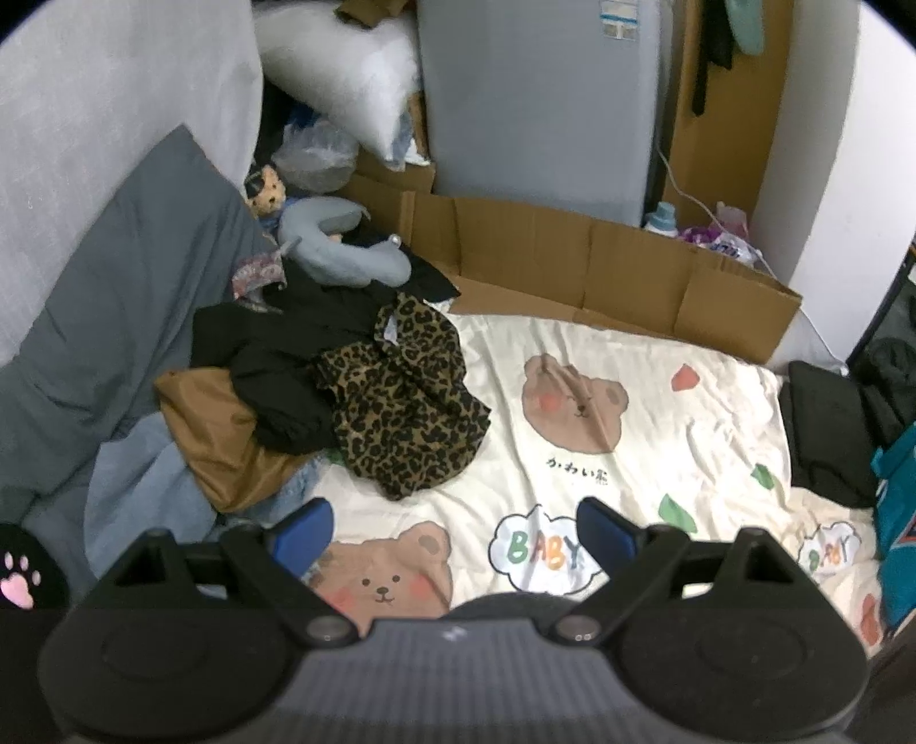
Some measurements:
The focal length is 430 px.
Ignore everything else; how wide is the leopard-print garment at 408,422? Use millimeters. 210 millimeters.
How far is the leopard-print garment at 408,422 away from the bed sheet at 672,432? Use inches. 16.9 inches.
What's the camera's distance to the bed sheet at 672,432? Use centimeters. 64.6 centimeters.
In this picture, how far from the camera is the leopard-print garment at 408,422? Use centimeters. 61.2 centimeters.
